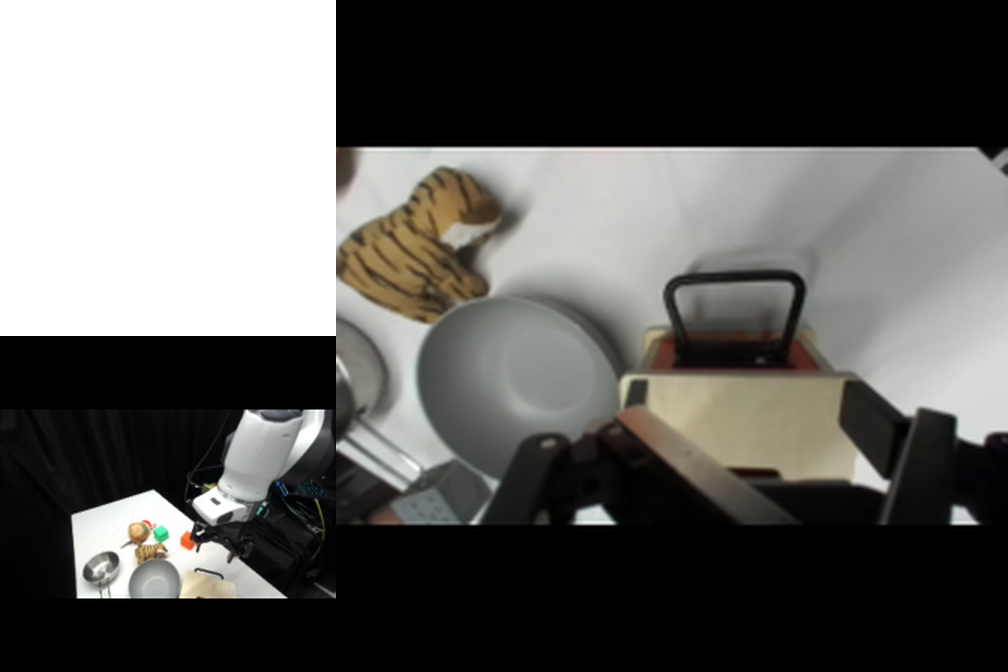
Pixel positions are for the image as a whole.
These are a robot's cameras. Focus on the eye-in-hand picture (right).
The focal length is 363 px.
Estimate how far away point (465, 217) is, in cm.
26.4
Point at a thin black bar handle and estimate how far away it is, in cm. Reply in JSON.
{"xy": [732, 307], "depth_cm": 32.1}
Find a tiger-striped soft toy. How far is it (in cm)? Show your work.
Location: (412, 246)
Edge pixels: (372, 298), (499, 202)
Apparent size = √((499 - 372)² + (298 - 202)²) = 159 px
True size ≈ 12.1 cm
Distance = focal length × true size / apparent size = 363 × 12.1 / 159 = 27.6 cm
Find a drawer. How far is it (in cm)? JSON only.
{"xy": [740, 407], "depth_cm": 22.9}
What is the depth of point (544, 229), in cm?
31.3
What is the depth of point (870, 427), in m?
0.127
